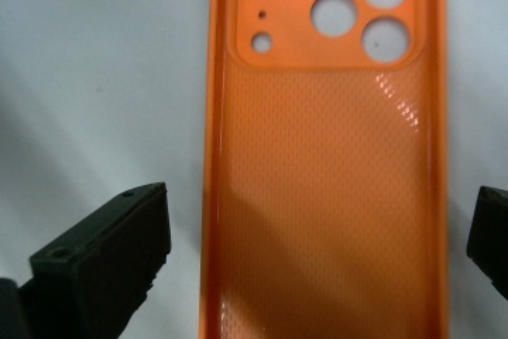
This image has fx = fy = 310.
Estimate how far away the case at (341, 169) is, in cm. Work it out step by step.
True span ≈ 7.7 cm
Edges: (205, 169), (446, 169)
Span in pixels = 446 - 205 = 241 px
Distance from the camera = focal length * true span / span in pixels = 310 * 7.7 / 241 = 9.9 cm
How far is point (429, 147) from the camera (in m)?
0.10
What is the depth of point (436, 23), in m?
0.10
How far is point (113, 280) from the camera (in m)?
0.06
